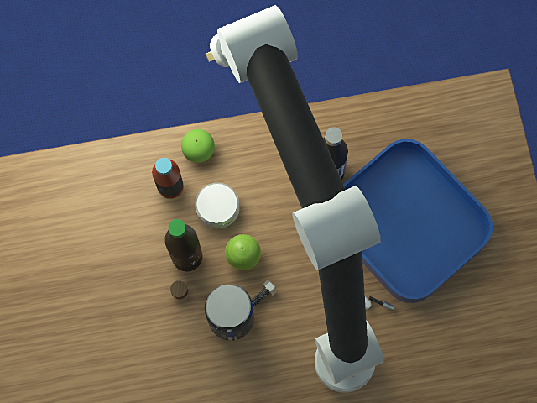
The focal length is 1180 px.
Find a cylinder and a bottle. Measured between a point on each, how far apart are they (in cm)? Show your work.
Cylinder: at (179, 290), depth ≈ 222.8 cm
Bottle: at (183, 246), depth ≈ 210.3 cm
Difference across the image ≈ 8.9 cm
Depth difference = 222.8 - 210.3 = 12.5 cm
Straight-line distance = √(difference across the image² + depth difference²) = √(8.9² + 12.5²) = 15.3 cm
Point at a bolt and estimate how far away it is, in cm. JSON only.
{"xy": [264, 292], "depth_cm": 222.9}
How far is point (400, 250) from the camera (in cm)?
226.4
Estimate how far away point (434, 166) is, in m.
2.305
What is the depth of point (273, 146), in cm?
232.4
